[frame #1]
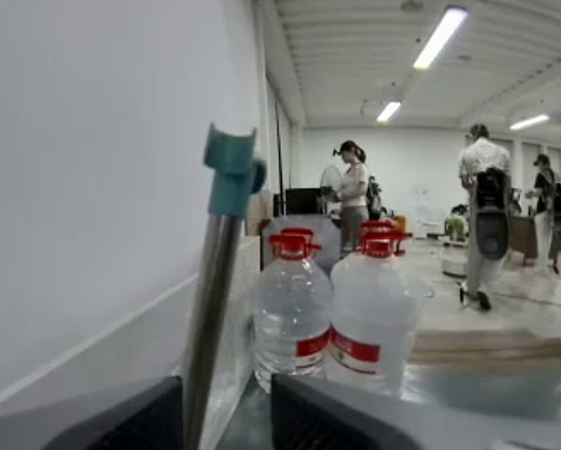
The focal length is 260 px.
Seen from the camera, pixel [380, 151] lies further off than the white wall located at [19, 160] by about 553 cm.
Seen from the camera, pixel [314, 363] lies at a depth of 71 cm.
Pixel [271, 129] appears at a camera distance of 321 cm.
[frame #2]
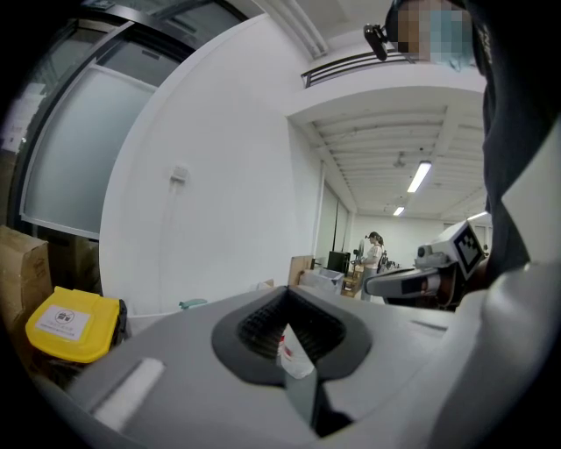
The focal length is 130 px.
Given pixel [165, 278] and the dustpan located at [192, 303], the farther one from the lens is pixel [165, 278].
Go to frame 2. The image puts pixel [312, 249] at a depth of 203 cm.
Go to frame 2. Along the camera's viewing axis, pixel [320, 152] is 203 cm out.
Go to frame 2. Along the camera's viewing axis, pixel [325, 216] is 293 cm out.
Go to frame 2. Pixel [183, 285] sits 67 cm from the camera.
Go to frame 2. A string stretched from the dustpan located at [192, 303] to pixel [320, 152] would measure 243 cm.
